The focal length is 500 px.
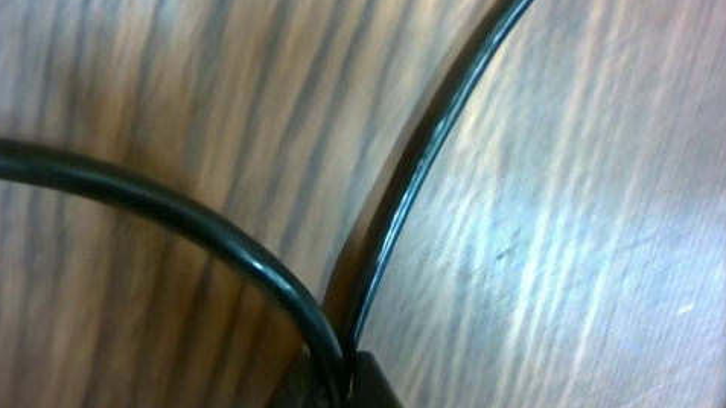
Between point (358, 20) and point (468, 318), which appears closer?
point (358, 20)

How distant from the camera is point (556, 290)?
4.55 inches

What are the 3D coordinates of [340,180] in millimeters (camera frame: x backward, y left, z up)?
(-93, 4, 4)

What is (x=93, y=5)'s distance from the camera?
0.073 meters

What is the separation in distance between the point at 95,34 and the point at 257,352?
62mm

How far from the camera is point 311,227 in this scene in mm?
93

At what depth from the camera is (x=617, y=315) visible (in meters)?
0.124

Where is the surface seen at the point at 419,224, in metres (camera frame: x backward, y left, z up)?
(-0.100, -0.011, -0.004)

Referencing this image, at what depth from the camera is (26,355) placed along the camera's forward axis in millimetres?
82

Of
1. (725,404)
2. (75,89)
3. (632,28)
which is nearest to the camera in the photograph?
(75,89)

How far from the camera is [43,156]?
7.4cm

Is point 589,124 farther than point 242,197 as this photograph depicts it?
Yes

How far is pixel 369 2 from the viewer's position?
0.087 m

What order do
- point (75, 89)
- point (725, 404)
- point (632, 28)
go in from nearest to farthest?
point (75, 89)
point (632, 28)
point (725, 404)

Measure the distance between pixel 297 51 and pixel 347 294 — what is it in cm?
4.7

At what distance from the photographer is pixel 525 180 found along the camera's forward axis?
4.16 inches

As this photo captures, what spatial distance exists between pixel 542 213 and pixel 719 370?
81mm

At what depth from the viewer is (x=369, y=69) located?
8.9cm

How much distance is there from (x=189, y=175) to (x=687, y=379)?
0.141 metres

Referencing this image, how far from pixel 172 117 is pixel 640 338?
12.2cm

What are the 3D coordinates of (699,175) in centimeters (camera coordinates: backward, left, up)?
(-12.1, -8.1, 0.7)

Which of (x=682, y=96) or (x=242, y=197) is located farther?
(x=682, y=96)

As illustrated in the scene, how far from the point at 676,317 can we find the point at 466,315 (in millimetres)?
63
